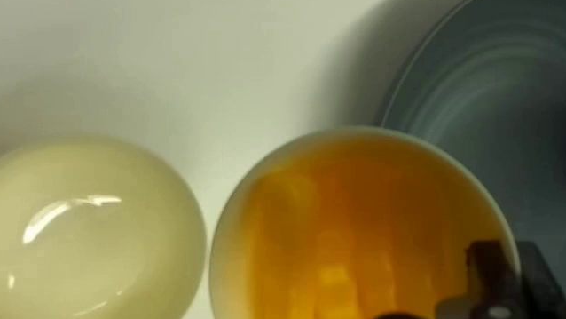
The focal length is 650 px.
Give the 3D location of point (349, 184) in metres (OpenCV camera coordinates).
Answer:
(0.018, 0.007, 0.173)

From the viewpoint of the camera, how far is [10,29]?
25.1 centimetres

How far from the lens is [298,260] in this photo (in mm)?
174

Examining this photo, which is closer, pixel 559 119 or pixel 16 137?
pixel 16 137

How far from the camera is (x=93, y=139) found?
0.754 feet

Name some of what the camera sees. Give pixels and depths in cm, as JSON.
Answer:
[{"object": "chip bowl", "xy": [235, 271], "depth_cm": 17.6}, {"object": "yellow chips", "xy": [339, 279], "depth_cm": 17.2}, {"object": "cream bowl", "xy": [76, 259], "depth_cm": 24.9}]

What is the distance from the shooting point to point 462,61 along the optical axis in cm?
32.7

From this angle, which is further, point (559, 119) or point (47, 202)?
point (559, 119)

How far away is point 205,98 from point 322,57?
0.193 ft

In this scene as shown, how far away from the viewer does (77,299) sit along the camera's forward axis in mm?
250

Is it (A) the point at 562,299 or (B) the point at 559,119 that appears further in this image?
(B) the point at 559,119

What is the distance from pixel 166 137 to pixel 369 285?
0.13 metres

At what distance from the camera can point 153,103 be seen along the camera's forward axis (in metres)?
0.27

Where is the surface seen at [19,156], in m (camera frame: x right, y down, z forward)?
(-0.082, 0.000, 0.222)

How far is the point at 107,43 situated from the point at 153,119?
33mm

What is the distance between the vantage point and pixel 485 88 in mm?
340

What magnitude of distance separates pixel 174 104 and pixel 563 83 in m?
0.22

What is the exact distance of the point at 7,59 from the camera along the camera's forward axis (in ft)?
0.82
